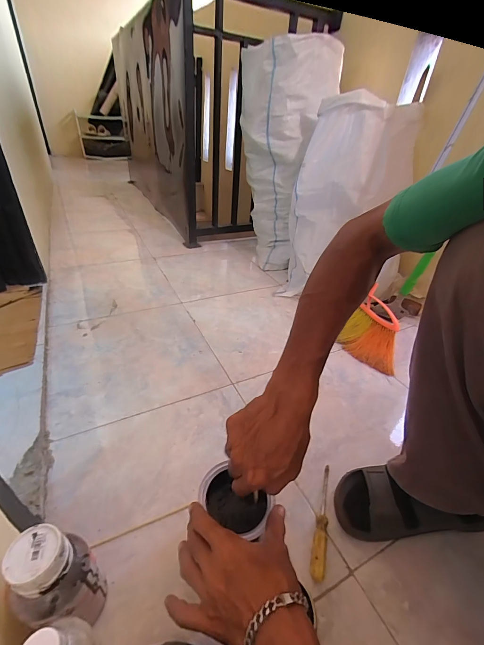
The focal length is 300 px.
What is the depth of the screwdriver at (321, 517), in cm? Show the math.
Edge pixels: (324, 468), (318, 584)
Physical size across the view ≈ 18.9 cm
Size in pixels = sqrt((324 - 318)^2 + (584 - 468)^2) = 116 px
Distance from the camera = focal length * physical size / size in pixels = 300 * 18.9 / 116 = 48.9 cm
